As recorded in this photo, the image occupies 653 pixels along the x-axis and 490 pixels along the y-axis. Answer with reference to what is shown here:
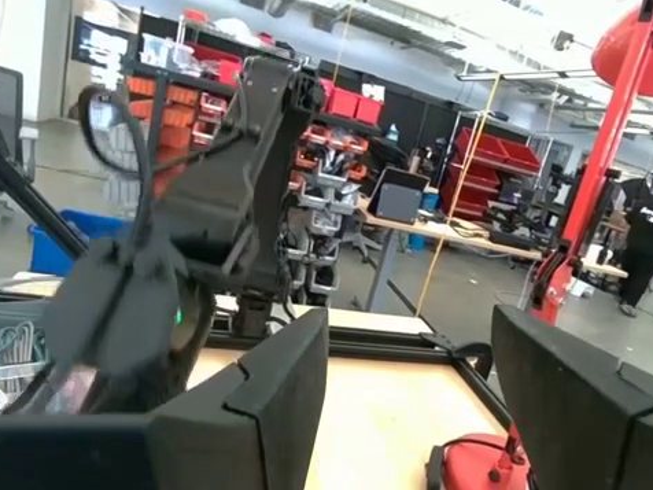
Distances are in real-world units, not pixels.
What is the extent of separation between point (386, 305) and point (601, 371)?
3329 mm

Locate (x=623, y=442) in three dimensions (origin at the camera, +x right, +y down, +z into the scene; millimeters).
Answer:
(40, 27, 56)

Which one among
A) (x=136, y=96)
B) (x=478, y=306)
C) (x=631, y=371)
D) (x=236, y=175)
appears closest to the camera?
(x=631, y=371)

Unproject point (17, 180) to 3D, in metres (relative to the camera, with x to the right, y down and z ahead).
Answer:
(-0.369, -0.077, 0.562)

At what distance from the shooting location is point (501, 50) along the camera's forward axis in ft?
17.132

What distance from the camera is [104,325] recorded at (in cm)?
23.6

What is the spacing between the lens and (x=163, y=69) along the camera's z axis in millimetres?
2769

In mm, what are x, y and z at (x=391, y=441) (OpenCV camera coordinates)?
(84, 250, 556)

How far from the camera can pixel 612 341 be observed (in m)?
3.561

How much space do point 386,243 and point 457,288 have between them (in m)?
1.614

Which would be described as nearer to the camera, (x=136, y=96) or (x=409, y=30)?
(x=136, y=96)

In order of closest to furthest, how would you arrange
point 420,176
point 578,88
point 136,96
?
point 420,176 < point 136,96 < point 578,88

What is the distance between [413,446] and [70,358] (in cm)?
45.2

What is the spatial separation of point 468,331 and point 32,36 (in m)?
4.579

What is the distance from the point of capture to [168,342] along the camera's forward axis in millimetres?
241

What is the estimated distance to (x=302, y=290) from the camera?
2.477 meters

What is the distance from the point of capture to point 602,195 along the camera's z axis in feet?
1.171

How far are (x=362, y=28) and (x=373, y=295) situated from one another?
374.4 centimetres

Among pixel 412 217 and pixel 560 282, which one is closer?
pixel 560 282

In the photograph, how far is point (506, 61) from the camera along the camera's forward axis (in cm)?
524.8

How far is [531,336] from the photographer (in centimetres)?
8.1

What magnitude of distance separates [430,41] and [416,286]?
10.348 feet

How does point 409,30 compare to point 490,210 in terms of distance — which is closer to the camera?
point 490,210
